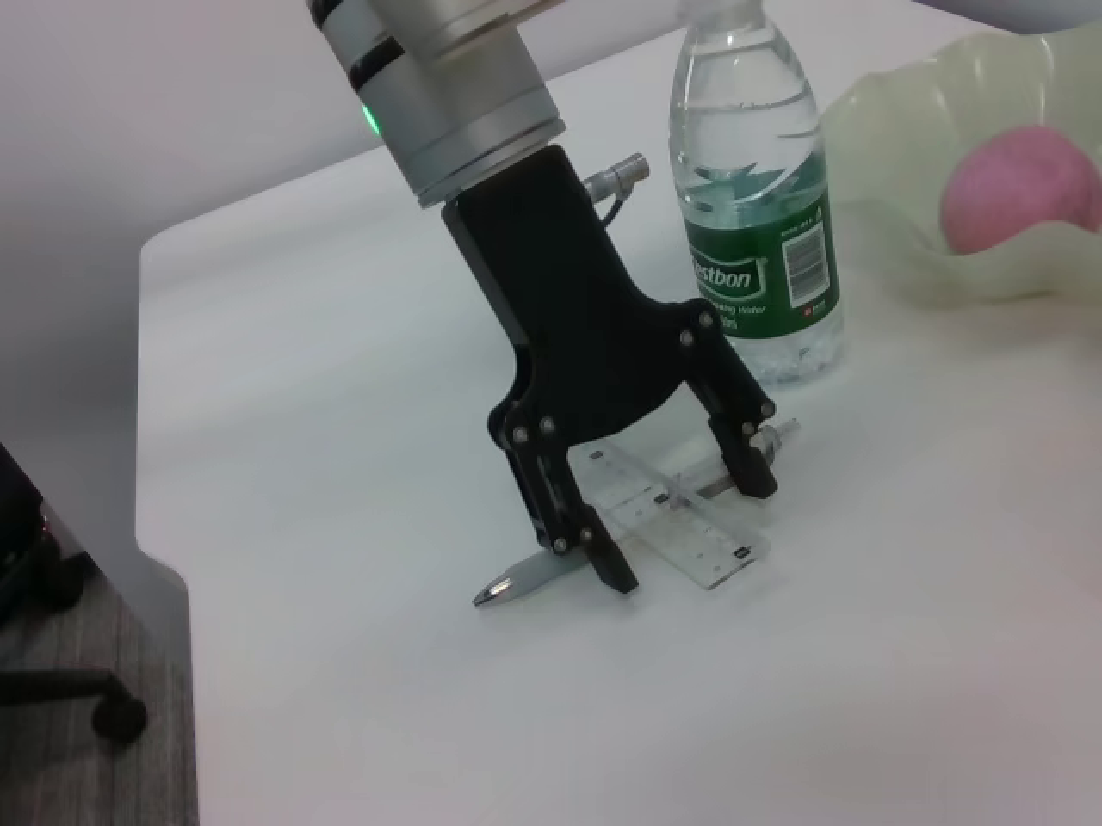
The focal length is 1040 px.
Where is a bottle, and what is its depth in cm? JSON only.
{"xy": [753, 207], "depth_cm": 40.1}
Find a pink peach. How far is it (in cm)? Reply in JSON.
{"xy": [1016, 181], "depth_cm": 43.9}
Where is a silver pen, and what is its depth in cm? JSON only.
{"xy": [513, 587], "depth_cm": 39.2}
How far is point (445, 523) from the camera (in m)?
0.441
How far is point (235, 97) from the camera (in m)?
0.778
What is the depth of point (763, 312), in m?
0.427
